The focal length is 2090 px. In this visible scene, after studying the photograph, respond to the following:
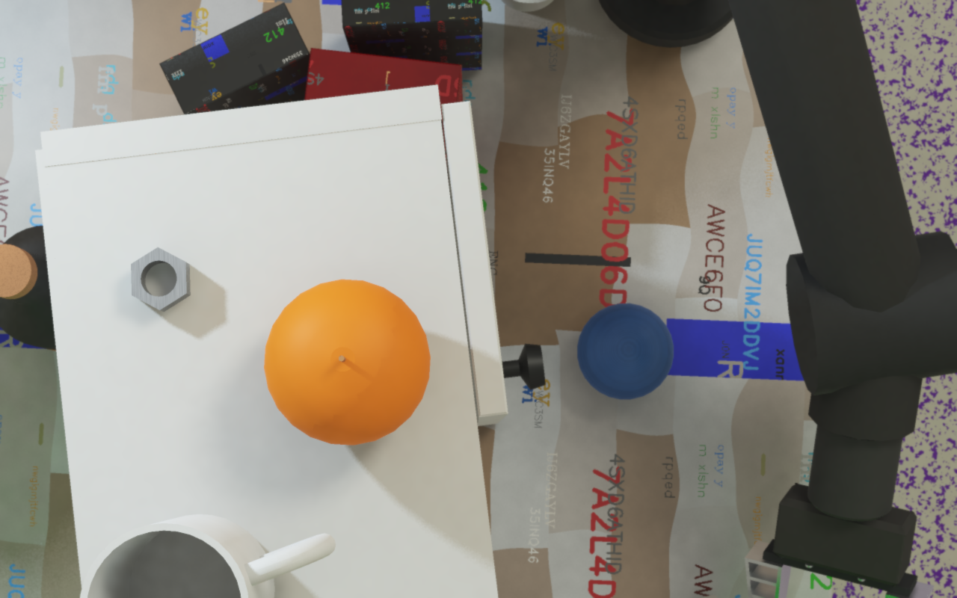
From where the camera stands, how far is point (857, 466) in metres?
1.275

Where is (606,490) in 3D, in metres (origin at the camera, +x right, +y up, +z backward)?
(0.090, -0.135, -1.470)

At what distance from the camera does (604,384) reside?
1.424 meters

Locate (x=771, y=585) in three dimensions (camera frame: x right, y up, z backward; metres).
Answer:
(0.190, -0.187, -1.359)

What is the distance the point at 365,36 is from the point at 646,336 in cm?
27.8

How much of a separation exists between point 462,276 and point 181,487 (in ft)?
0.543

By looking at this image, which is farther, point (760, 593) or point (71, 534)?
point (71, 534)

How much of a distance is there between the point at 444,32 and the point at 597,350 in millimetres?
242

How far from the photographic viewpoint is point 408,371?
92.7cm

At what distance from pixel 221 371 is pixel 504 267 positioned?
0.518m

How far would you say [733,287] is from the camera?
4.856ft

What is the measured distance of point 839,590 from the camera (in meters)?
2.377

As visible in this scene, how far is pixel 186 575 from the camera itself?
975mm

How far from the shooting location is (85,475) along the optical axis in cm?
98.2

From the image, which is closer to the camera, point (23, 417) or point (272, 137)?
point (272, 137)

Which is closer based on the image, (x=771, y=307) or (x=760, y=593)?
(x=760, y=593)

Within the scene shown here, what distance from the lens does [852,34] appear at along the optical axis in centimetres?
112.6
